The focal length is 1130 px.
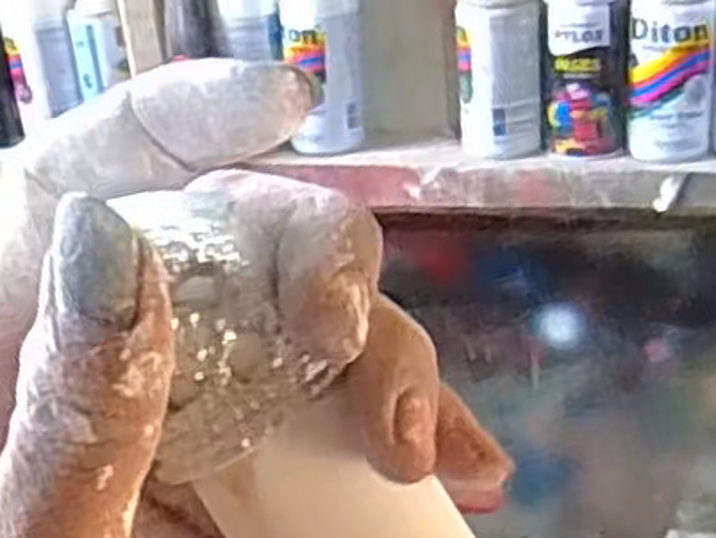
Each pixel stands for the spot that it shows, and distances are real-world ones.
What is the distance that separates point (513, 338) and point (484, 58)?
287 mm

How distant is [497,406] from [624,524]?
0.564 ft

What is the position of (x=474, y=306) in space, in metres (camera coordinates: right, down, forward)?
(0.108, 0.035, 1.046)

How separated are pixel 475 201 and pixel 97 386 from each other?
0.773m

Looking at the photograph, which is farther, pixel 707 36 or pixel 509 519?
pixel 509 519

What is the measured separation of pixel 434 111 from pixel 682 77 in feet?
0.743

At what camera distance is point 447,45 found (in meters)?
0.957

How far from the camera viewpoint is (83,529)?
0.151 m

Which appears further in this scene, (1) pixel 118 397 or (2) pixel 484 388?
(2) pixel 484 388

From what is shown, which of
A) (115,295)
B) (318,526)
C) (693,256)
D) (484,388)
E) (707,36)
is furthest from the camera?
(484,388)

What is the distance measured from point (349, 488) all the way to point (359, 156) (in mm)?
772

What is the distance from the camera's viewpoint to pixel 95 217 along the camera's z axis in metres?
0.149

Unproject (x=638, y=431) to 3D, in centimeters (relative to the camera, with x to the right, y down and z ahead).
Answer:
(26.5, 15.4, 105.4)

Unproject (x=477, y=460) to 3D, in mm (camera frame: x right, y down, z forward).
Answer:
(18, 30, 172)

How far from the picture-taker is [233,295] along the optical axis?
167mm

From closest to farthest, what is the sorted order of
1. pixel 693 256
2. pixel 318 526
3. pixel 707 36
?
pixel 318 526
pixel 707 36
pixel 693 256

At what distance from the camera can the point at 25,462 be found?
15.3 cm

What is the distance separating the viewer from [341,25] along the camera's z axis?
3.001ft

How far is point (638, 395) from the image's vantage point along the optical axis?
3.407ft

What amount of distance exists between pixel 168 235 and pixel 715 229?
857 millimetres

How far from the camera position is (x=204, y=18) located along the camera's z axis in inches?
36.90

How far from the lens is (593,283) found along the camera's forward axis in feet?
3.271

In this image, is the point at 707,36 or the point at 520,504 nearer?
the point at 707,36
